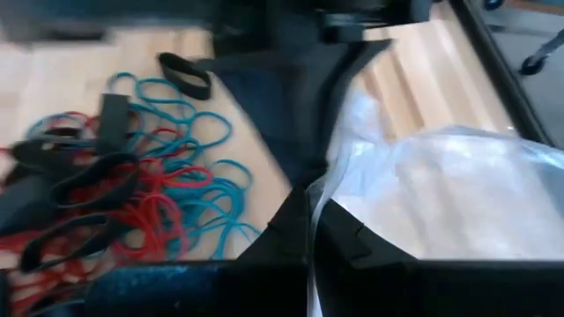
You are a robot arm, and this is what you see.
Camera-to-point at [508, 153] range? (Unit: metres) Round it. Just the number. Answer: 0.31
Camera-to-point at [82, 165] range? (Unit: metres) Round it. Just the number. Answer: 0.19
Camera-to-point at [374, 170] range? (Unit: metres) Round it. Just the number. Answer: 0.27
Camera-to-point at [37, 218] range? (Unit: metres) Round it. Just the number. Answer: 0.18
